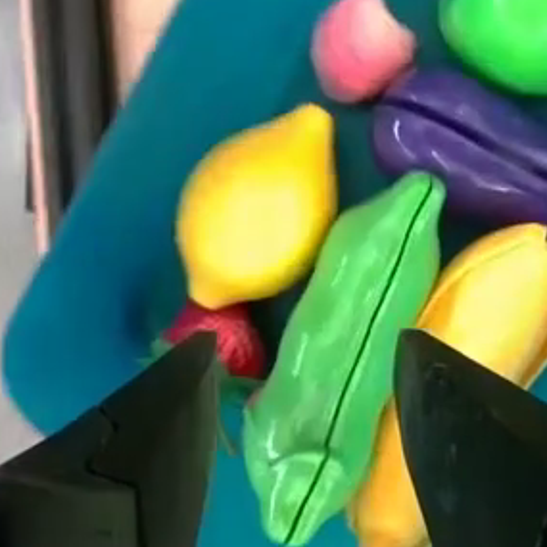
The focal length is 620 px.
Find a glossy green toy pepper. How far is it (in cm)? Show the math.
Location: (317, 405)
Opposite edges: (272, 538), (398, 181)
Apparent size = √((398 − 272)² + (538 − 181)²) = 379 px
Physical size ≈ 8.8 cm
Depth = focal length × physical size ÷ apparent size = 620 × 8.8 ÷ 379 = 14.4 cm
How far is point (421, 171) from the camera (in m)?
0.151
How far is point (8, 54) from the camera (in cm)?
117.0
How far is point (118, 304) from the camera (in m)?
0.190
